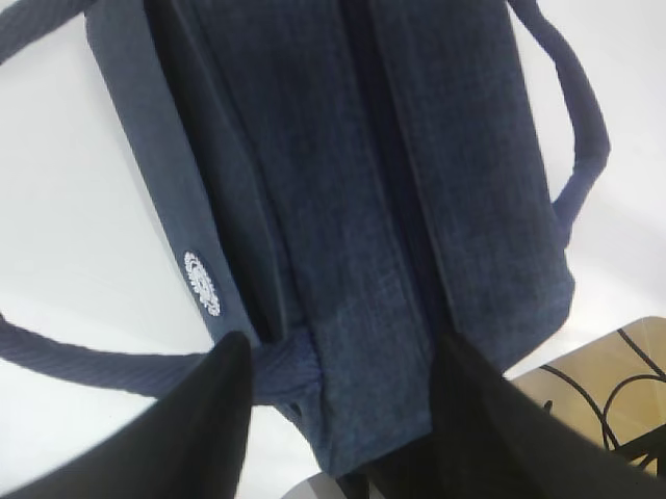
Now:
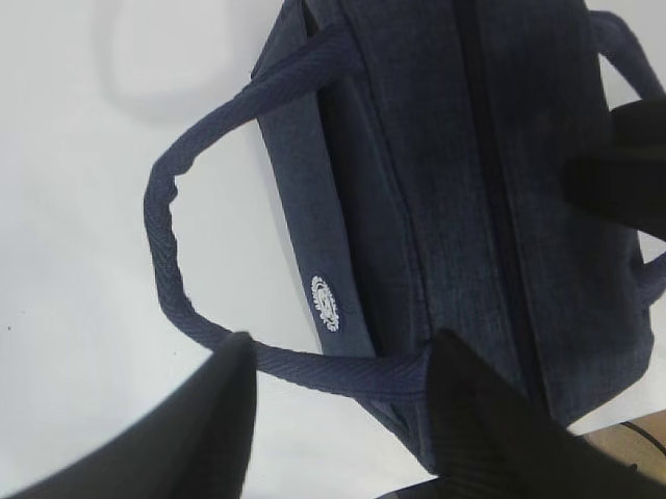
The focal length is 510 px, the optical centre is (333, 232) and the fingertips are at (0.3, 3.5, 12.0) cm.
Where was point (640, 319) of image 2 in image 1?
[563, 264]
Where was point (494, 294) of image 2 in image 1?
[390, 252]
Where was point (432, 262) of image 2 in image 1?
[296, 217]
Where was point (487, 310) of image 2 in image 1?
[381, 272]
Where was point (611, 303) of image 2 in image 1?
[535, 248]
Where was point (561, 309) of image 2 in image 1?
[477, 262]
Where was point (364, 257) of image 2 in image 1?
[231, 218]
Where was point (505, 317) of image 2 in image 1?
[405, 278]
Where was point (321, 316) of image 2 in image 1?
[200, 300]
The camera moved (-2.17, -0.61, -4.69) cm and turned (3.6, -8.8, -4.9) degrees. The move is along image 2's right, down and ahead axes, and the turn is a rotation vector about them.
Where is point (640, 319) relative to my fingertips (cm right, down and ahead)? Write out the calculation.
Same point in image 1: (563, 264)
Lens distortion: small, but the shift is too small to rely on once the turn is undone
Estimated depth ~ 19.6 cm
Right of the camera = (x - centre x) * depth / focal length = (640 - 333) * 19.6 / 510 = 11.8 cm
Down from the camera = (y - centre y) * depth / focal length = (319 - 232) * 19.6 / 510 = 3.3 cm
From the fingertips = (right, down, depth) - fingertips = (11.8, 3.3, 19.6) - (0.3, 3.5, 12.0) = (11.5, -0.2, 7.6) cm
Between the fingers? no
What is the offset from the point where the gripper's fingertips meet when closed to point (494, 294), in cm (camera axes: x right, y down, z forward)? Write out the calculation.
Same point in image 1: (390, 252)
Lens distortion: small
Without the rotation = (390, 252) rotated by (-3.6, 8.8, 4.9) degrees = (468, 294)
Parallax in x = 468 - 494 = -26 px
Pixels from centre = 468 - 333 = 135 px
Depth = (focal length * move right - pixels from centre * move ahead) / parallax = (510 * (-2.17) - 135 * (-4.69)) / (-26) = (-1106.7 - (-633.15)) / (-26) = -473.55 / (-26) = 18.2 cm
Right of the camera = (x - centre x) * depth / focal length = (494 - 333) * 18.2 / 510 = 5.7 cm
Down from the camera = (y - centre y) * depth / focal length = (294 - 232) * 18.2 / 510 = 2.2 cm
From the fingertips = (right, down, depth) - fingertips = (5.7, 2.2, 18.2) - (0.3, 3.5, 12.0) = (5.4, -1.3, 6.2) cm
Between the fingers? no
